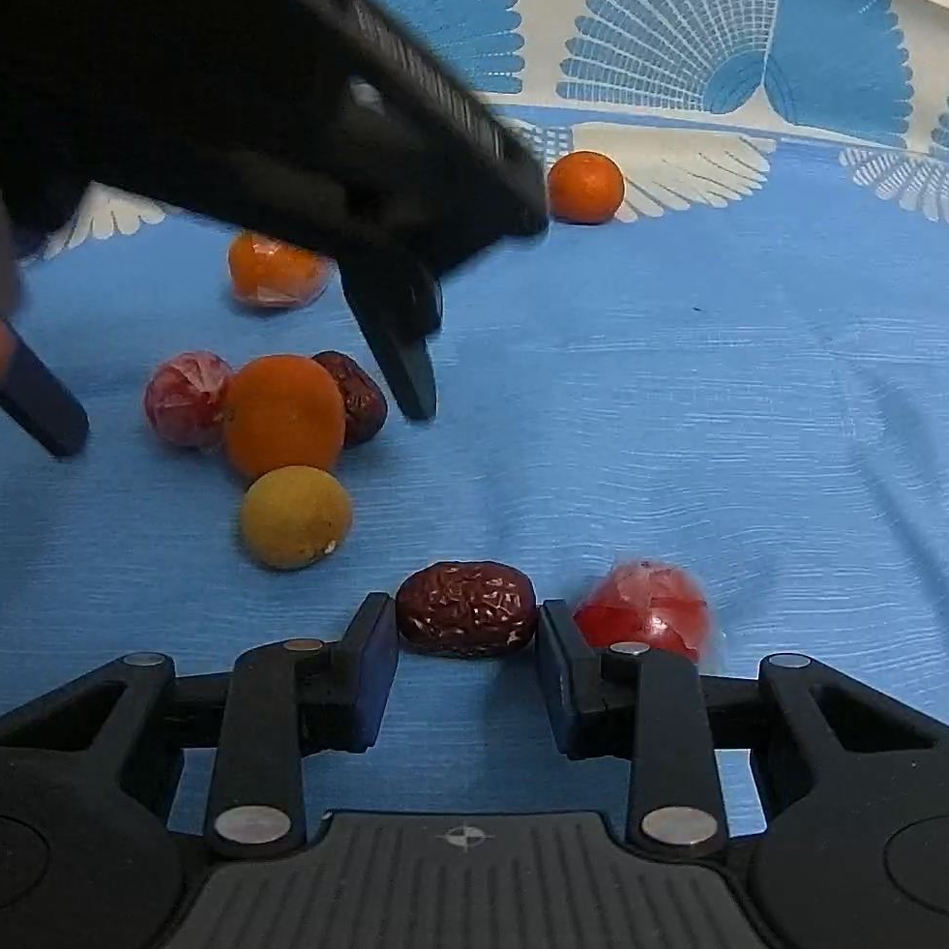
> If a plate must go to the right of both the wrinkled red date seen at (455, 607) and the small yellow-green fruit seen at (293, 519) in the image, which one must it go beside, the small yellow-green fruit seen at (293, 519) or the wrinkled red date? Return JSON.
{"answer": "the wrinkled red date"}
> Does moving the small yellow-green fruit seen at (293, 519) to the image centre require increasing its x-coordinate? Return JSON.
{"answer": "yes"}
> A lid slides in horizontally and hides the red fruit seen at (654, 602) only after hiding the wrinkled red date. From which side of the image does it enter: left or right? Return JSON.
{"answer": "left"}
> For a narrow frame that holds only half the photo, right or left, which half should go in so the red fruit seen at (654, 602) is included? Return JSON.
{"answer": "right"}
